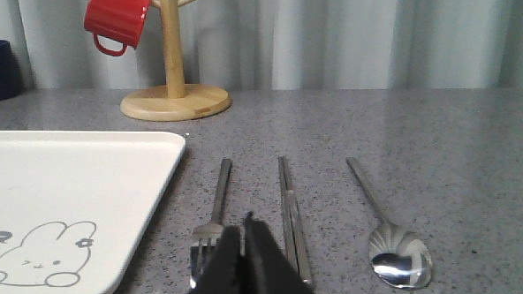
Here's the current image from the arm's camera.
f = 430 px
Would it be wrong to say the part of the tray at (56, 204) is in the right half of the picture?
(1) yes
(2) no
(1) yes
Sorting the image centre and the spoon at (400, 258) by x ascending, which comes first, the centre or the object?
(1) the object
(2) the centre
(2) the centre
